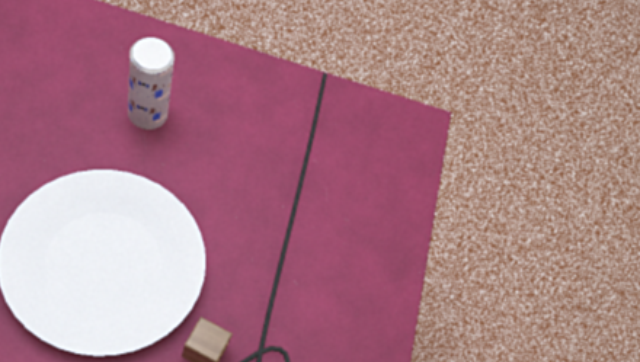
closer to camera (the surface at (x=179, y=45) vs the block near (x=205, y=345))	block near (x=205, y=345)
the plate near (x=101, y=262) distance from lens (metres)	1.004
camera depth of the can near (x=150, y=83) (metres)	1.020
measured distance the surface at (x=149, y=215) to the plate near (x=101, y=262) (metres)	0.086
